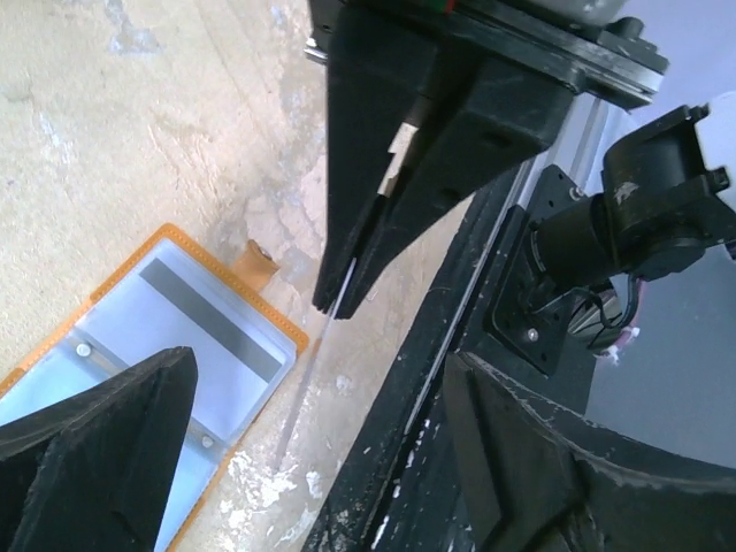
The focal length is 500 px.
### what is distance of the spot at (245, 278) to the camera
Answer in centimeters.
27.9cm

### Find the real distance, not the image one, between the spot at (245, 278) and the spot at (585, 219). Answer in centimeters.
24.7cm

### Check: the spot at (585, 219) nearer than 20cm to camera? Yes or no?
No

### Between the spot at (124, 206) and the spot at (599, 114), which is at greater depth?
The spot at (599, 114)

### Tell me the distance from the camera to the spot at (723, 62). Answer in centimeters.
53.5cm

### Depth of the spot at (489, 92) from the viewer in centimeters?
10.4cm

